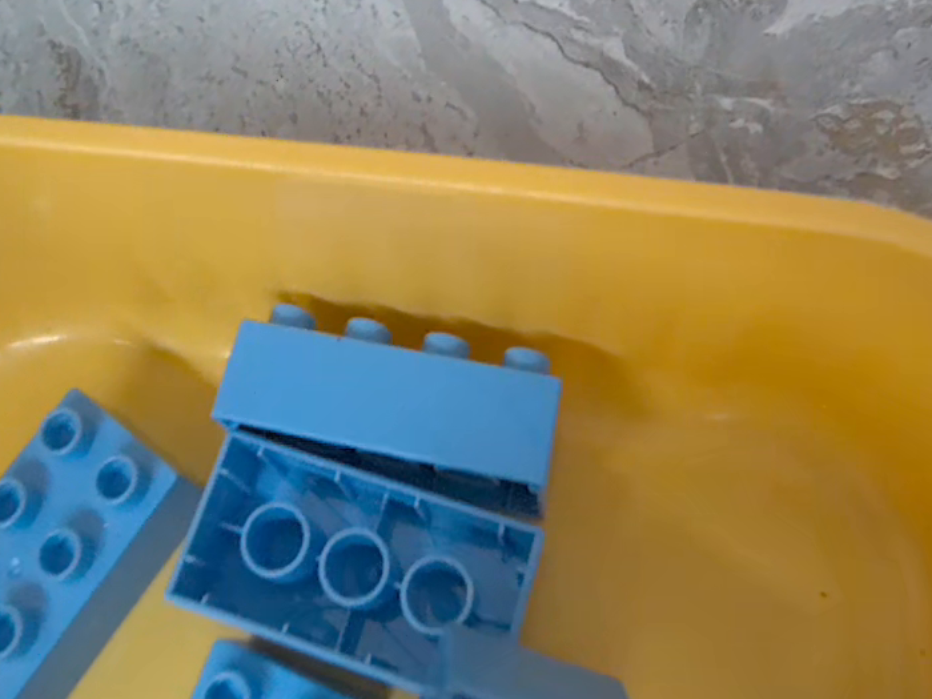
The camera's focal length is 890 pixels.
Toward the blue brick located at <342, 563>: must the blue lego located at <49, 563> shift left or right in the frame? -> right
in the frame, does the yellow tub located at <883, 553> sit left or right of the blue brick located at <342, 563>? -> right
